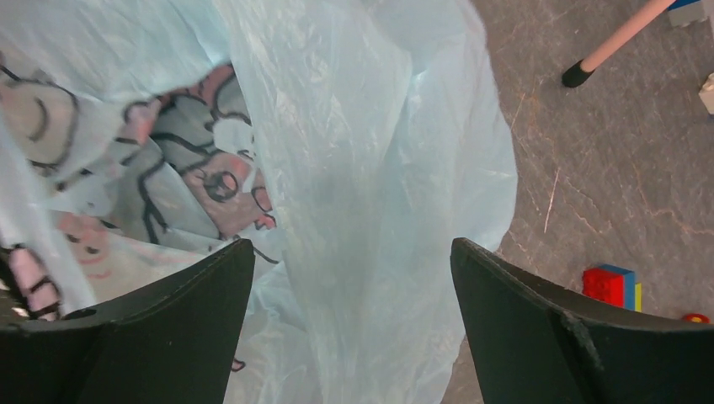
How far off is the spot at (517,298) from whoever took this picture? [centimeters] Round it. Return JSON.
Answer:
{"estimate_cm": 9}
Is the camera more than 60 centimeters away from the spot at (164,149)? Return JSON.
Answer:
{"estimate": false}
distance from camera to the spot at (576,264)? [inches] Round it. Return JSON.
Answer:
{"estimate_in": 16}
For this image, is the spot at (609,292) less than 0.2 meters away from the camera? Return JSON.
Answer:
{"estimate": false}
